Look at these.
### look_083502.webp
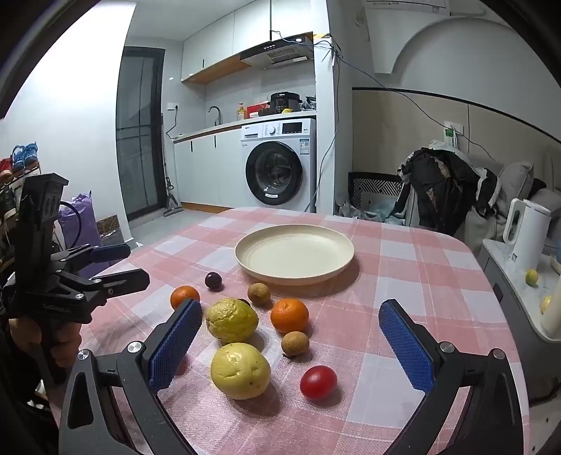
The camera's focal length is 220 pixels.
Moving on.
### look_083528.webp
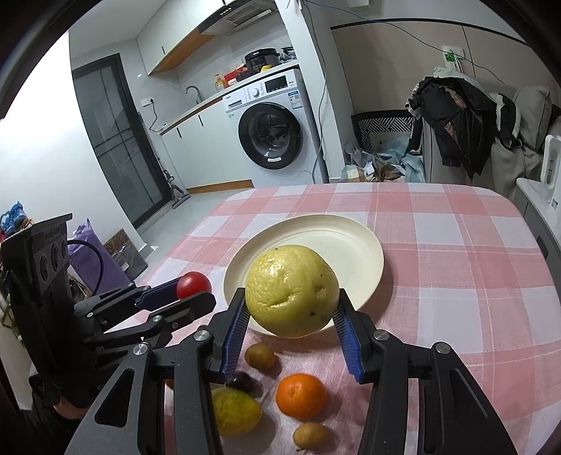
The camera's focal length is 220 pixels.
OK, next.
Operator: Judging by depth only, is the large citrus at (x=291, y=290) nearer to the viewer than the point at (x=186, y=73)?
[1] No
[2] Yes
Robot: 2
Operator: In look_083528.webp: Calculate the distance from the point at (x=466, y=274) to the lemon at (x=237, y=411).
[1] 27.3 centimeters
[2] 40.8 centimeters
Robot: 1
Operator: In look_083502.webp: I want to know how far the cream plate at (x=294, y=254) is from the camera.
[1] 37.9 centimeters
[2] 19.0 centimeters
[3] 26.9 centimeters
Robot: 1
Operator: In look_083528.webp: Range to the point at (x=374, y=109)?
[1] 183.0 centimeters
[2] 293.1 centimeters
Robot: 1
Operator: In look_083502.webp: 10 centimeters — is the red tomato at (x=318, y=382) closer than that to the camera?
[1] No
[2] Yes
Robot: 1
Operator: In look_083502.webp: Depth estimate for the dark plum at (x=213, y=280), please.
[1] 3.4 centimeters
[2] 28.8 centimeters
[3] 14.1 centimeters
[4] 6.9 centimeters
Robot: 2
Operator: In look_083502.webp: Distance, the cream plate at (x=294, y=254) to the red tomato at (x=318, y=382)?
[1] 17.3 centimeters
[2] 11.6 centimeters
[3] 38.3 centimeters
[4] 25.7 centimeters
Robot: 4
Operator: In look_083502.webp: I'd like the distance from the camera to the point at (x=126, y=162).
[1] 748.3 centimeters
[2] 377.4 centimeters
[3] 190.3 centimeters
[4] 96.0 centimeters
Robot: 3
